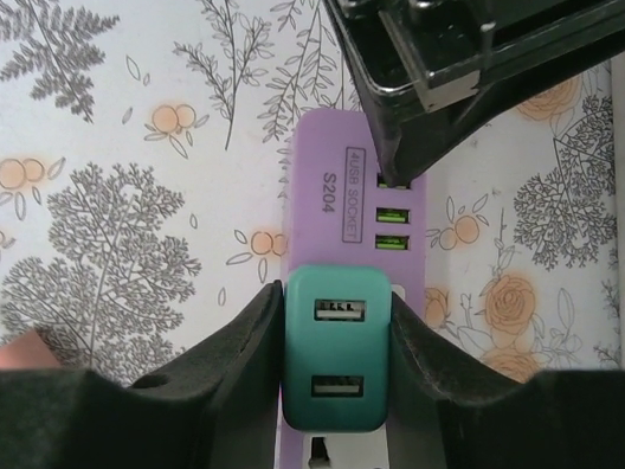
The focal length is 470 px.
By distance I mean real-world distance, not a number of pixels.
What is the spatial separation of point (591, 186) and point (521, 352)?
8.6 centimetres

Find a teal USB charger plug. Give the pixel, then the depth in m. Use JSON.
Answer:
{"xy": [336, 360], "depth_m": 0.120}

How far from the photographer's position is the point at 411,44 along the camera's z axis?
0.231ft

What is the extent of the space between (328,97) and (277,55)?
0.087ft

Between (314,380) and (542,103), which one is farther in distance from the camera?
(542,103)

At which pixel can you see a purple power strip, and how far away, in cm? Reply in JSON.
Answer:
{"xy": [314, 158], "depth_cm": 16.1}

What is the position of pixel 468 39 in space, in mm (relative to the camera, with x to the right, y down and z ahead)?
(23, -29, 68)

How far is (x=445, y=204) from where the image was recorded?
0.673ft

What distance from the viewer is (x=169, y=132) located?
0.611ft

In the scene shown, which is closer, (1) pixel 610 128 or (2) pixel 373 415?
(2) pixel 373 415

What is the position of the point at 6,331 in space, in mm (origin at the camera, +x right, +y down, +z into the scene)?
(-118, 37, 185)

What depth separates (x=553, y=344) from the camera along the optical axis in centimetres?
22.0

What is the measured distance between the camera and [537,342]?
0.219m

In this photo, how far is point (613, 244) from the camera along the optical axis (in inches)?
8.66

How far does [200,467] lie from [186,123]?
150 mm

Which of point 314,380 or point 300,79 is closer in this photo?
point 314,380

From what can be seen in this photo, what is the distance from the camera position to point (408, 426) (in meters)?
0.088

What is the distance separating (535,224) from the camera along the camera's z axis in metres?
0.213

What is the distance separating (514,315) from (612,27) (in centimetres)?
16.2
